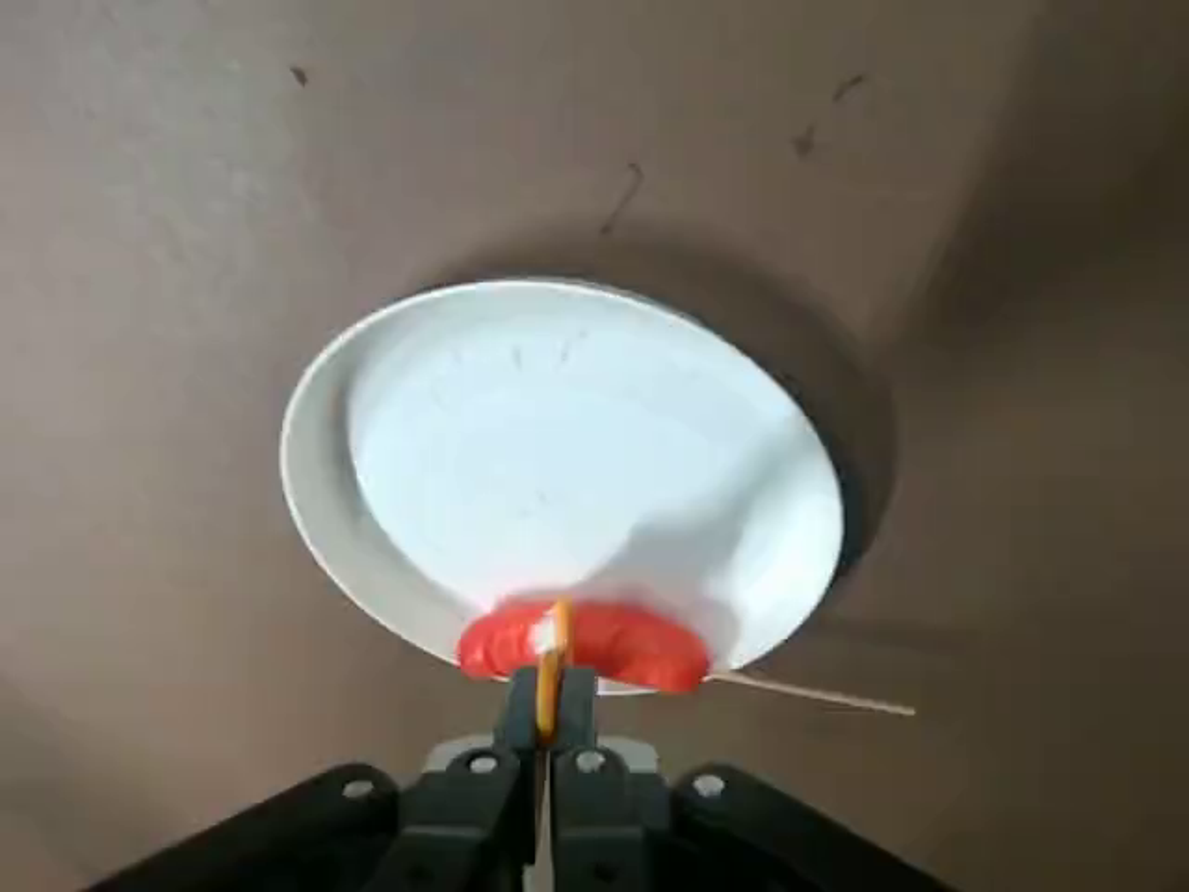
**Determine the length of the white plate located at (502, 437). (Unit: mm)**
180 mm

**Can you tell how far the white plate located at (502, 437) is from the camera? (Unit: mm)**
233 mm

